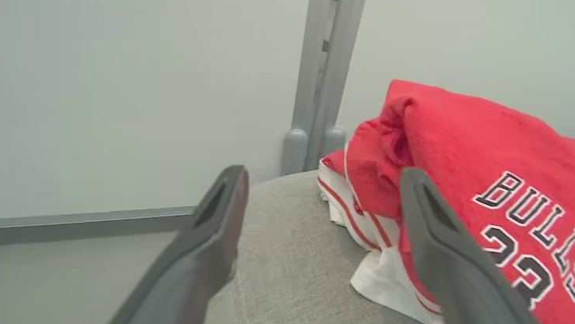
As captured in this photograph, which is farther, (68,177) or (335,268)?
(68,177)

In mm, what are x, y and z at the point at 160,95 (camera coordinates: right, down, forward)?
(-182, -96, 560)

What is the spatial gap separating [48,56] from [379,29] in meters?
0.46

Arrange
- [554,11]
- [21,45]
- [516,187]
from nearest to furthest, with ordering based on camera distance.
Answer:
[516,187], [21,45], [554,11]

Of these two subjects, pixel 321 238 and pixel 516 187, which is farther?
pixel 321 238

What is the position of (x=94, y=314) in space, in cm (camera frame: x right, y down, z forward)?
(-29.0, 22.9, 59.7)

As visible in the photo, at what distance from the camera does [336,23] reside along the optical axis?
0.56 metres

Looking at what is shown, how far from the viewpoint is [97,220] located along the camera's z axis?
66.7 cm

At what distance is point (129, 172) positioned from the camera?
62.5cm

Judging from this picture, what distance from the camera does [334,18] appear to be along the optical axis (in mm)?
551

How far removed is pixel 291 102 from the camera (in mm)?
614

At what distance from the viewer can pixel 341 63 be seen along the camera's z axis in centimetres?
59.5

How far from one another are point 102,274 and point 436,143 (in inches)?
24.85

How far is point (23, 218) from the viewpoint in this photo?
0.63 m

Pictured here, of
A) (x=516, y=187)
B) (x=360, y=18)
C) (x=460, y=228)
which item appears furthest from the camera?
(x=360, y=18)

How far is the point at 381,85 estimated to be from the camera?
2.078 ft

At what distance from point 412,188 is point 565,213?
120mm

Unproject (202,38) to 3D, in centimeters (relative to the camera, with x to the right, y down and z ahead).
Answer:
(-11.5, -16.9, 52.3)

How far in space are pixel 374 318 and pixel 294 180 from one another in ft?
0.52

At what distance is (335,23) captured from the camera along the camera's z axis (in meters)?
0.56

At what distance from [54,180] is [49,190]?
0.02 m

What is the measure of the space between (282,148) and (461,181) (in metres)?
0.49
